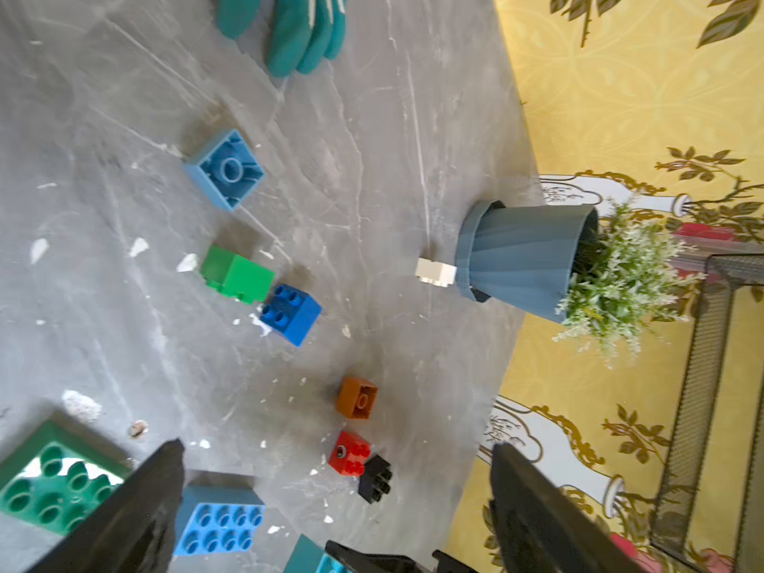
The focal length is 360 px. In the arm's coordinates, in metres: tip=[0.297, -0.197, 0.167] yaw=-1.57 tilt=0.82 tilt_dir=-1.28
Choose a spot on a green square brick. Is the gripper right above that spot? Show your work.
Green square brick: at (233, 275)
Where the gripper would land: (130, 304)
Error right in the picture ≈ 0.047 m
Error up in the picture ≈ 0.012 m
Picture right, in the arm's axes = (cos(yaw), sin(yaw)) = (cos(-1.57), sin(-1.57)) = (0.001, -1.000)
Picture up, in the arm's axes = (-sin(yaw), cos(yaw)) = (1.000, 0.001)
Move = error right × picture right + error up × picture up = 0.047 × (0.001, -1.000) + 0.012 × (1.000, 0.001) = (0.012, -0.047) m
Target = tip + move = (0.297, -0.197) + (0.012, -0.047) = (0.309, -0.244) m
Length of the move = √(0.012² + (-0.047)²) = 0.049 m
Lined up (within 0.02 m)? 0.049 ≥ 0.02, so no
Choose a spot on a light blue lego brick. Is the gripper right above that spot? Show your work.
Light blue lego brick: at (219, 518)
Where the gripper would land: (130, 304)
Error right in the picture ≈ 0.029 m
Error up in the picture ≈ -0.147 m
Picture right, in the arm's axes = (cos(yaw), sin(yaw)) = (cos(-1.57), sin(-1.57)) = (0.001, -1.000)
Picture up, in the arm's axes = (-sin(yaw), cos(yaw)) = (1.000, 0.001)
Move = error right × picture right + error up × picture up = 0.029 × (0.001, -1.000) + (-0.147) × (1.000, 0.001) = (-0.147, -0.029) m
Target = tip + move = (0.297, -0.197) + (-0.147, -0.029) = (0.150, -0.226) m
Length of the move = √((-0.147)² + (-0.029)²) = 0.150 m
Lined up (within 0.02 m)? 0.150 ≥ 0.02, so no
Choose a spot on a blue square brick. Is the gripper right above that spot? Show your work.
Blue square brick: at (291, 313)
Where the gripper would land: (130, 304)
Error right in the picture ≈ 0.091 m
Error up in the picture ≈ -0.024 m
Picture right, in the arm's axes = (cos(yaw), sin(yaw)) = (cos(-1.57), sin(-1.57)) = (0.001, -1.000)
Picture up, in the arm's axes = (-sin(yaw), cos(yaw)) = (1.000, 0.001)
Move = error right × picture right + error up × picture up = 0.091 × (0.001, -1.000) + (-0.024) × (1.000, 0.001) = (-0.024, -0.091) m
Target = tip + move = (0.297, -0.197) + (-0.024, -0.091) = (0.273, -0.288) m
Length of the move = √((-0.024)² + (-0.091)²) = 0.094 m
Lined up (within 0.02 m)? 0.094 ≥ 0.02, so no
